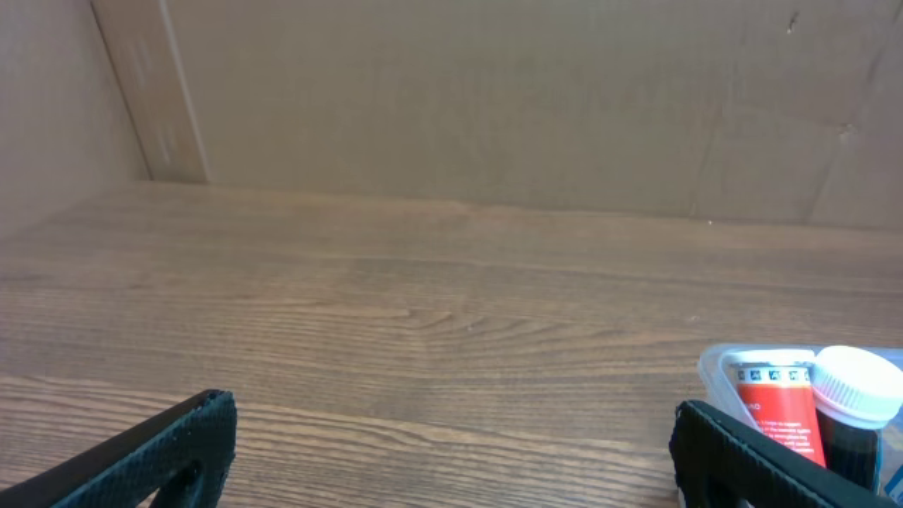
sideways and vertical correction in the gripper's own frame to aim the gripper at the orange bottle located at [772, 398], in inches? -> right by 5.4 inches, down by 2.7 inches
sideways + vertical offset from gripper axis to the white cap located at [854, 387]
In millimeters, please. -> right by 167 millimeters, down by 60 millimeters
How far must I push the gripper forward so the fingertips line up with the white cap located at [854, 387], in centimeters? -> 7.5 centimeters
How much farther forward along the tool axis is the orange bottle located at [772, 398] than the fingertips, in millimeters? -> 77 millimeters
